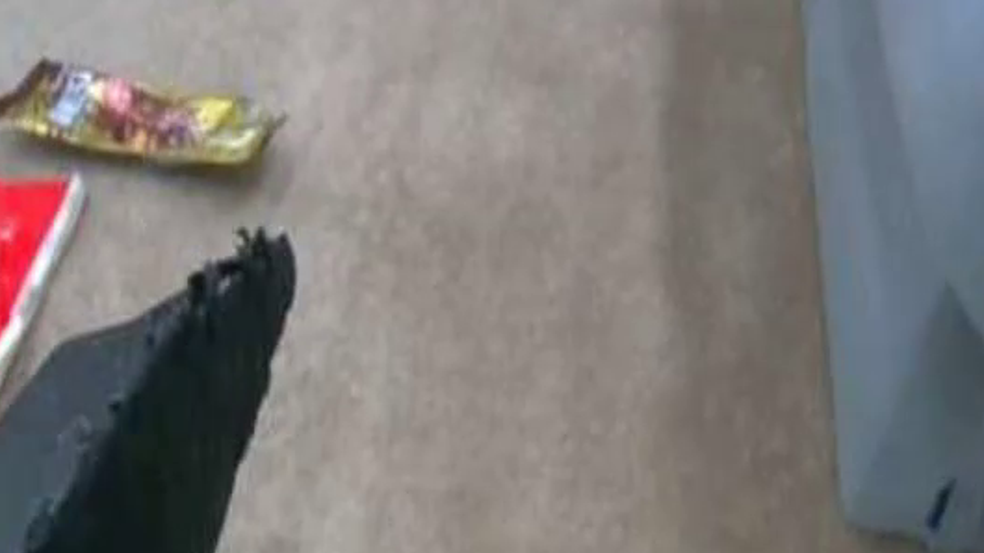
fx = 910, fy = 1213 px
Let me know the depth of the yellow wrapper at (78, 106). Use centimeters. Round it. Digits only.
65
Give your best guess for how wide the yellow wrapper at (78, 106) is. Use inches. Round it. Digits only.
2
